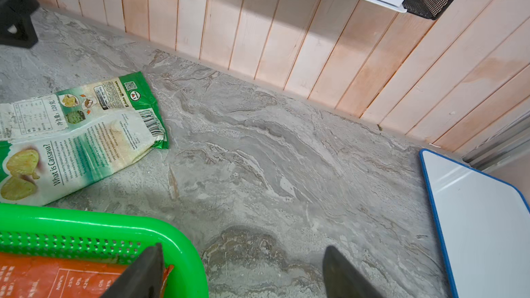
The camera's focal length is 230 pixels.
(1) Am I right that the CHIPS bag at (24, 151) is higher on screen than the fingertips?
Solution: Yes
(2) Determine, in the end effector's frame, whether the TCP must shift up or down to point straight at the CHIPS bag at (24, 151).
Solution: Down
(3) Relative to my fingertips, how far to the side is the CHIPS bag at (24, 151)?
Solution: 31 centimetres left
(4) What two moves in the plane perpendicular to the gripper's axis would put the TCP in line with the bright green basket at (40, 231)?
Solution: 18 centimetres left, 8 centimetres down
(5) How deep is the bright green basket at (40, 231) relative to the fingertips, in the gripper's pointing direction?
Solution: Around 8 centimetres
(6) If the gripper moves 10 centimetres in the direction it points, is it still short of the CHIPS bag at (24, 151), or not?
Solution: Yes
